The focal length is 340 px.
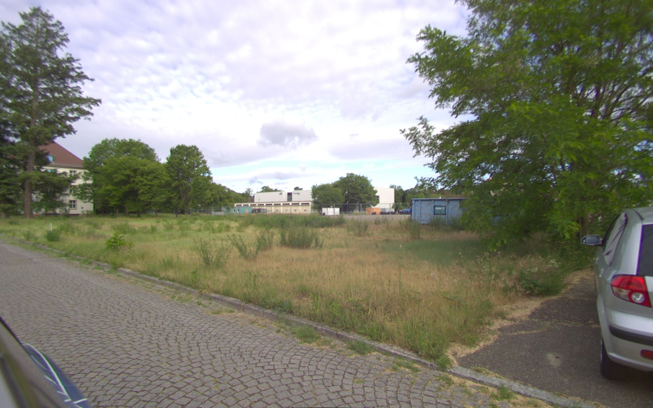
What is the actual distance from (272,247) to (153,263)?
387cm

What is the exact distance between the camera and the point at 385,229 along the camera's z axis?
1795 centimetres

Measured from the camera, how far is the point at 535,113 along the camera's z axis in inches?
205

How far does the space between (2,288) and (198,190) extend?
45.7 m

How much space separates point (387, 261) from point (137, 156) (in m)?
79.8

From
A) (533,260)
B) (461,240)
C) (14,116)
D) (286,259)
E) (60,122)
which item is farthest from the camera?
(60,122)

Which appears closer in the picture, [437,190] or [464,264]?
[464,264]

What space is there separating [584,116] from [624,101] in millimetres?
4125

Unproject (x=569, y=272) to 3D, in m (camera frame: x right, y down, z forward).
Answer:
(4.72, 1.29, 6.47)

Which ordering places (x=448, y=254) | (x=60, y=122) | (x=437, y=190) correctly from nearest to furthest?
(x=437, y=190) < (x=448, y=254) < (x=60, y=122)

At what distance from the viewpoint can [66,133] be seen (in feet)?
158

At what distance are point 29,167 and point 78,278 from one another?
5333cm

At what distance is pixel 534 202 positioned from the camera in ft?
26.8

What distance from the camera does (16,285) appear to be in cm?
710

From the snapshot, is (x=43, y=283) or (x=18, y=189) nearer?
(x=43, y=283)

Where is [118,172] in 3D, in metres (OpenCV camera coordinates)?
(-37.17, -5.41, 62.11)

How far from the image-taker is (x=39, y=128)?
4903cm

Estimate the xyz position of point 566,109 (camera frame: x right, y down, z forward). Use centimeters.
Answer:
(409, -152, 567)

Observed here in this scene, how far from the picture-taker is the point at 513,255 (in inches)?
302

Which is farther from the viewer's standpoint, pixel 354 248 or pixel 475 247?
pixel 354 248

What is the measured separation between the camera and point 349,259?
951 centimetres

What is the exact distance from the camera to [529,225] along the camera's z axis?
7.76 metres

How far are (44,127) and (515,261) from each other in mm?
63019
